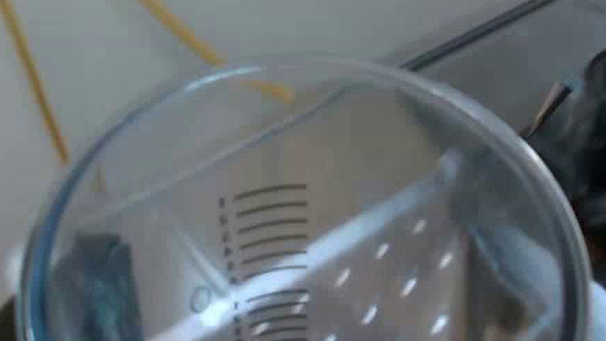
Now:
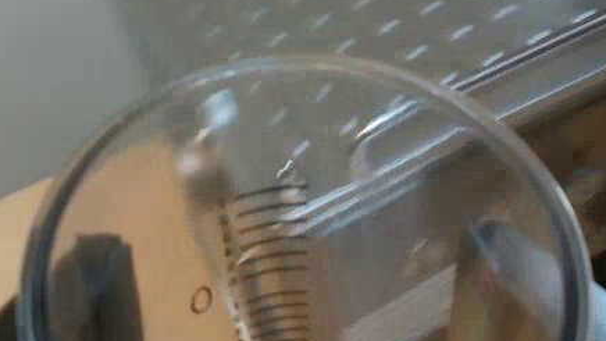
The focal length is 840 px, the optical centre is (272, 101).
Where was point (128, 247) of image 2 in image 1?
moved
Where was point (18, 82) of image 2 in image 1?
out of view
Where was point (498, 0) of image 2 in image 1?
out of view
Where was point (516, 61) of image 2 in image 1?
out of view
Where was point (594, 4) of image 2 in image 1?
out of view
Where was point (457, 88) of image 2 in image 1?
out of view
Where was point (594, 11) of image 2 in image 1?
out of view
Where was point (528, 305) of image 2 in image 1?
on the gripper
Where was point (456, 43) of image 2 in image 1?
out of view
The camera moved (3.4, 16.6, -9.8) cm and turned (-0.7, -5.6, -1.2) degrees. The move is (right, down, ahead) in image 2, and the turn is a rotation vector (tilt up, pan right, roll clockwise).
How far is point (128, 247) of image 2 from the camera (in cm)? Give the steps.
In image 1: it moved, so can't triangulate
Depth ≈ 10.4 cm
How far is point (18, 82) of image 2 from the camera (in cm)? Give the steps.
In image 1: out of view, so can't triangulate
Depth ≈ 113.2 cm
